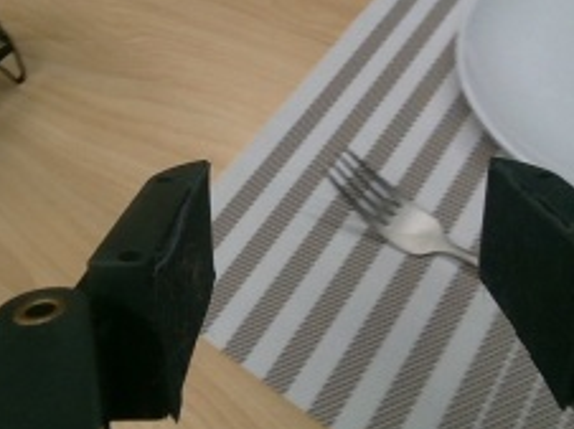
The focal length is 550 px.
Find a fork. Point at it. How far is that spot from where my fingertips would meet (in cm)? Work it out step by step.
Where the fingertips would meet: at (347, 194), depth ≈ 11.2 cm
Fork: at (394, 211), depth ≈ 25.9 cm
Ahead = object depth - fingertip depth = 25.9 - 11.2 = 14.7 cm
Right of the fingertips ≈ 3.4 cm
Down from the fingertips ≈ 1.7 cm
Straight-line distance = √(ahead² + right² + down²) = √(14.7² + 3.4² + 1.7²) = 15.2 cm
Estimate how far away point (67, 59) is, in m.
0.36
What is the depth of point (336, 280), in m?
0.25
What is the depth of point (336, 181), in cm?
27.8
